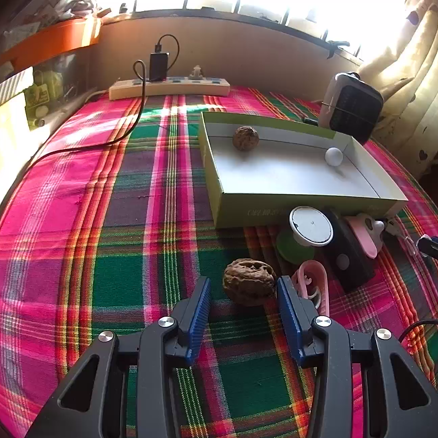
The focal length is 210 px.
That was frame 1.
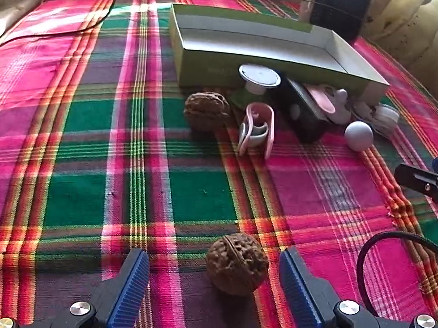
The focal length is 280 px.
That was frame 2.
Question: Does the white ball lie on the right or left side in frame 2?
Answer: right

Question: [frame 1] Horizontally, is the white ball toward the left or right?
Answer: right

